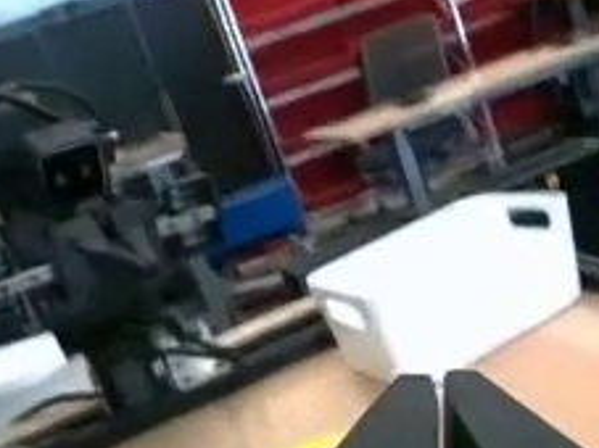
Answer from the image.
### Depth of pixel (296, 54) from the viewer? Use m.
4.35 meters

### Depth of pixel (6, 43) from the viewer? Use m.
4.42 meters

### Depth of pixel (317, 396) from the viewer? Use m.
0.68 meters

### Depth of pixel (267, 133) from the viewer? Use m.
4.35 meters

### Depth of pixel (455, 98) from the viewer? Use m.
3.28 meters

### Depth of pixel (523, 399) from the viewer? Use m.
0.55 meters

### How far does the camera sit from pixel (278, 54)? Use m.
4.35 meters

### What's the length of the vector from pixel (267, 133) to pixel (6, 43)? Use m.
1.38 meters

